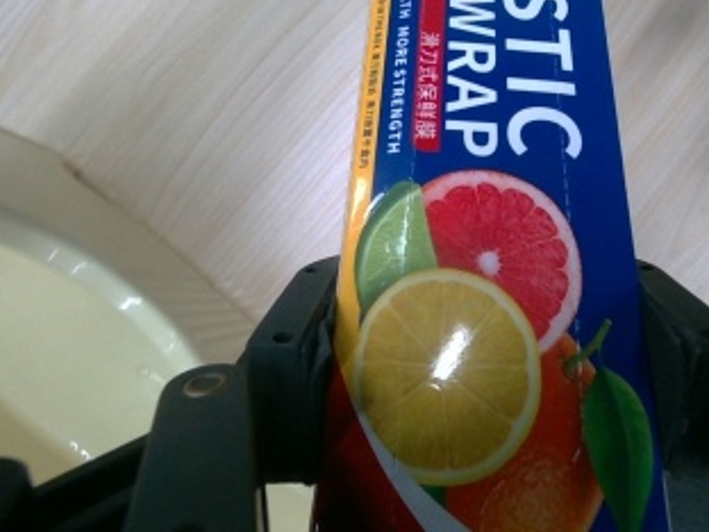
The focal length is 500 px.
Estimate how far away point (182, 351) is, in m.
0.177
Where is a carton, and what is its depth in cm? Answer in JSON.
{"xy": [489, 435], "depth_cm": 7.8}
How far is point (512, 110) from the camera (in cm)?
10.2
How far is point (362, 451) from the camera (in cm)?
7.8
